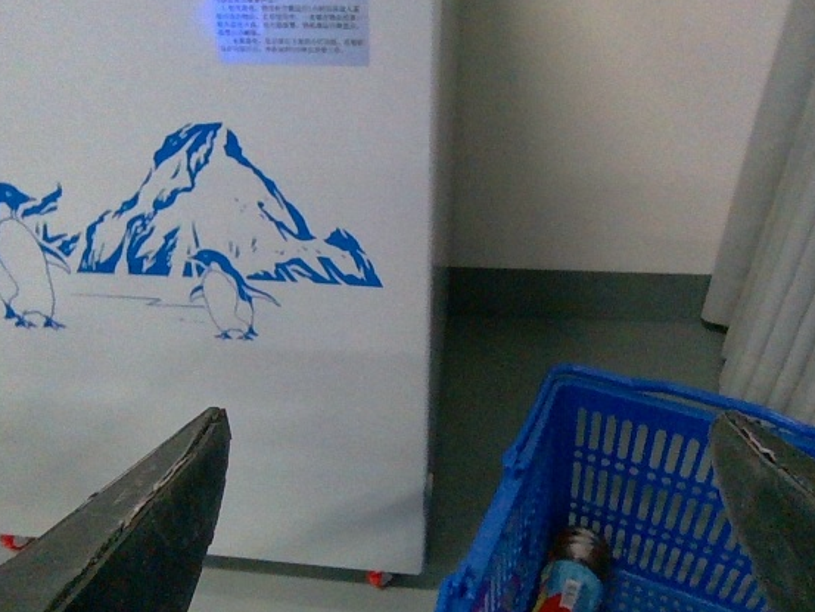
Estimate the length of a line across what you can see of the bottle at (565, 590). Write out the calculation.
Physical span ≈ 5.8 cm
Edges: (543, 583), (599, 602)
Span in the image = √((599 - 543)² + (602 - 583)²) = 59 px
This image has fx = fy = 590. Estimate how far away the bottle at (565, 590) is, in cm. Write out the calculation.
Distance from the camera = focal length × physical span / span in the image = 590 × 5.8 / 59 = 58.0 cm
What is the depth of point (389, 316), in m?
0.468
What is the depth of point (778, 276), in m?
0.877
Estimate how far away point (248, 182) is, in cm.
42.2
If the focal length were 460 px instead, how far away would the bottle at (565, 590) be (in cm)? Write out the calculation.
Distance from the camera = focal length × physical span / span in the image = 460 × 5.8 / 59 = 45.2 cm
